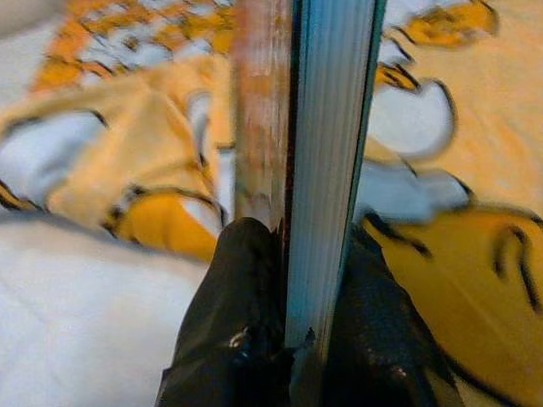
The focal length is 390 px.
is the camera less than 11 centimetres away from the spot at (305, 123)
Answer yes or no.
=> Yes
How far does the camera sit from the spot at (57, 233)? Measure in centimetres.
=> Approximately 35 centimetres.
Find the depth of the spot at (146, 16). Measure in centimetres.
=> Depth: 87 centimetres.
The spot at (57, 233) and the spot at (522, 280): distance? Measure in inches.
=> It comes to 14 inches.
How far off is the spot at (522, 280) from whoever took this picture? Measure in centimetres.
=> About 22 centimetres from the camera.
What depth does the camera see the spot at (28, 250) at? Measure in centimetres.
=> It's 35 centimetres away.
